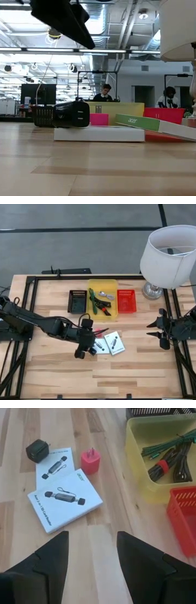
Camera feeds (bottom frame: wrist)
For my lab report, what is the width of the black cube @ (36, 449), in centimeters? About 5.0 cm.
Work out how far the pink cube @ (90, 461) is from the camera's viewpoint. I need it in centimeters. About 35.9 cm.
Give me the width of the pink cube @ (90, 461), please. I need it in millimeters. About 40 mm.
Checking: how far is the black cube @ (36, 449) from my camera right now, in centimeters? About 36.6 cm.
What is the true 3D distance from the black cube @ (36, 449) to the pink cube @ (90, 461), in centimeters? About 11.4 cm.
